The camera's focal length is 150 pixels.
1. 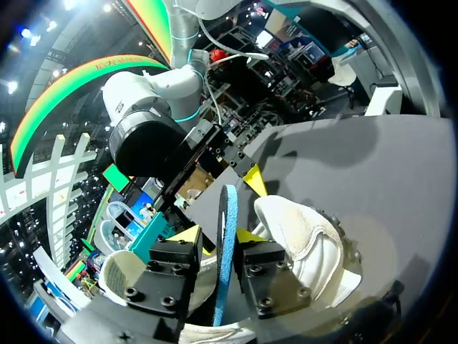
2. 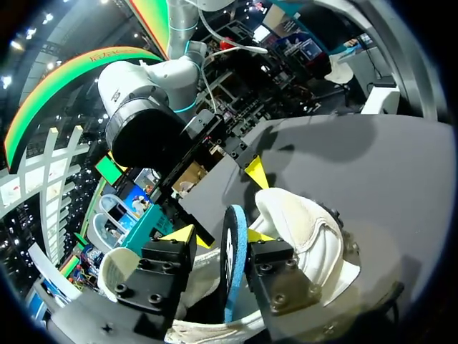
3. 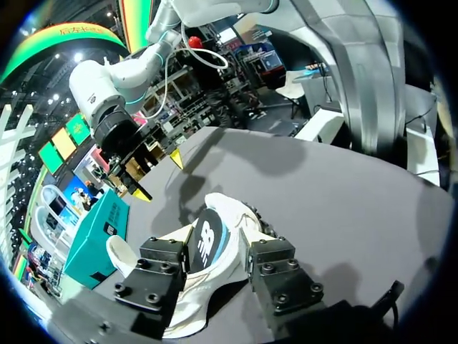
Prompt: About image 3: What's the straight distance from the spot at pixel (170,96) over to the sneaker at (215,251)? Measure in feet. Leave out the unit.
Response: 7.7

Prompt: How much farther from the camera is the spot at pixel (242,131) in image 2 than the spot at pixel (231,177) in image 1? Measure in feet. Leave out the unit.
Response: 5.3

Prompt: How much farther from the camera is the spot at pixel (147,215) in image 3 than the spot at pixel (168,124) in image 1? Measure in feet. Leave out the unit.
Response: 1.1

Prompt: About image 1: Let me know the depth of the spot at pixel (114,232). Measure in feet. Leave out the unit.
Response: 15.0

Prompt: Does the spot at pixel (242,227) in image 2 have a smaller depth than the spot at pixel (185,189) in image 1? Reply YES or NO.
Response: YES

